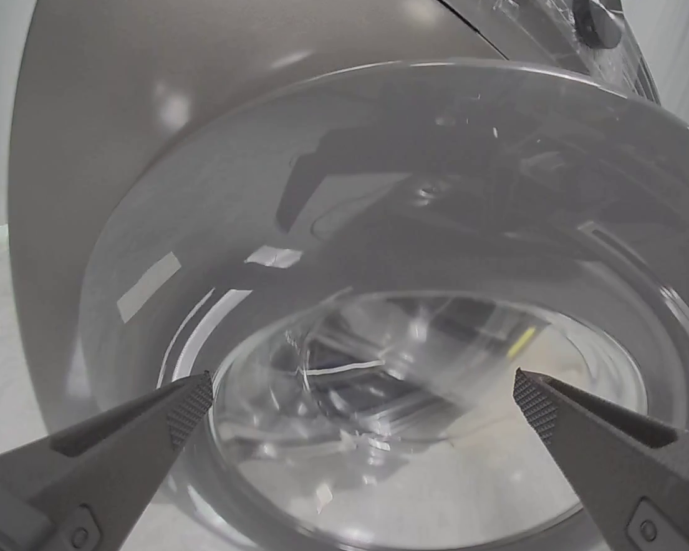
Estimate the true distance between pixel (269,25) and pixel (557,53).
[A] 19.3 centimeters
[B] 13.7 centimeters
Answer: A
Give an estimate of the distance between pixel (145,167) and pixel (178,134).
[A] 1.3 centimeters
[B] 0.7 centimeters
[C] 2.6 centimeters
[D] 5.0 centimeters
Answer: C
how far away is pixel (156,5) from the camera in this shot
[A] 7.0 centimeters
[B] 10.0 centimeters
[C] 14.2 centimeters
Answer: B
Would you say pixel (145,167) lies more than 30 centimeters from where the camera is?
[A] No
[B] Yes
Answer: A
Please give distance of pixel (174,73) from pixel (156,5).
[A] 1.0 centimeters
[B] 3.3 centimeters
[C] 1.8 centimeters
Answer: B
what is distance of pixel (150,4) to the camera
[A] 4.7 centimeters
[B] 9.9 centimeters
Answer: B
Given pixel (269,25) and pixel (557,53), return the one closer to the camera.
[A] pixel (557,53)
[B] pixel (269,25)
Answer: B
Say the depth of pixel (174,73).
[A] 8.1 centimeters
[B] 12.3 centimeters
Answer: B
